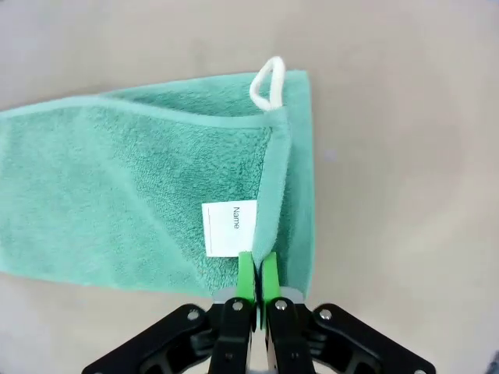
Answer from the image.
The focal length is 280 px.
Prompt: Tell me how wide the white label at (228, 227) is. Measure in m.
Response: 0.028 metres

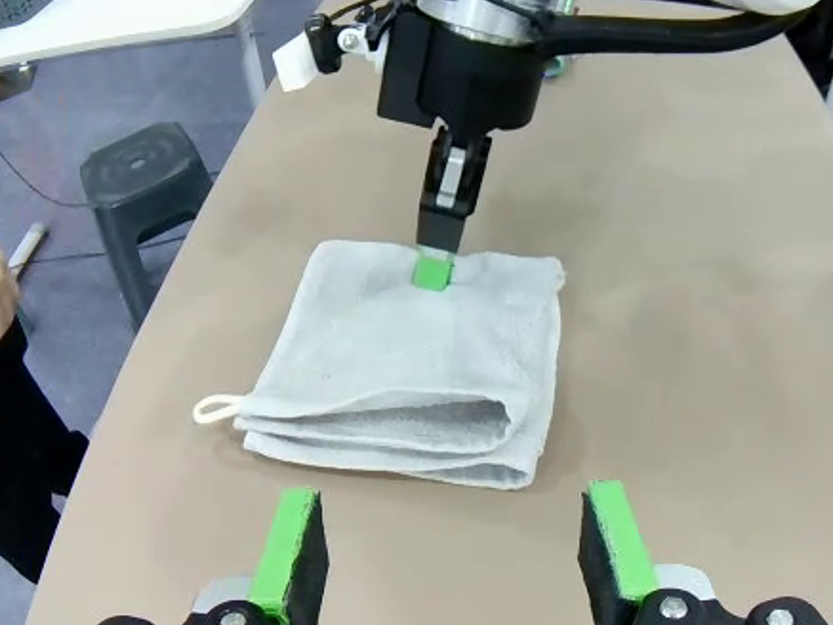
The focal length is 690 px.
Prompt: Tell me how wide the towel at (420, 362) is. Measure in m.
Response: 0.186 metres

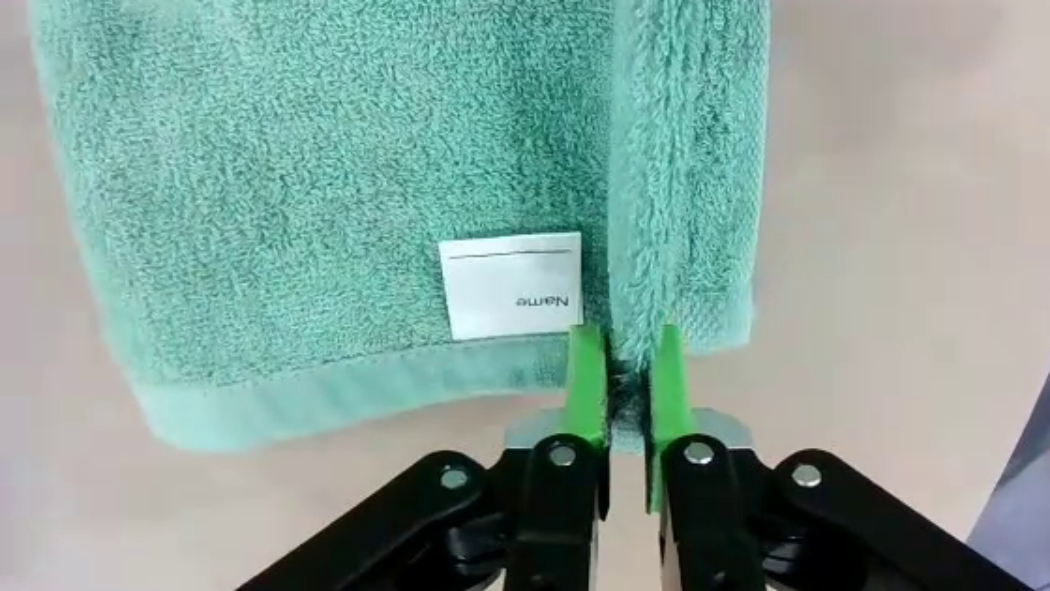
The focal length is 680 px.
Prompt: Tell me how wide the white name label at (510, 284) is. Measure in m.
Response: 0.031 metres

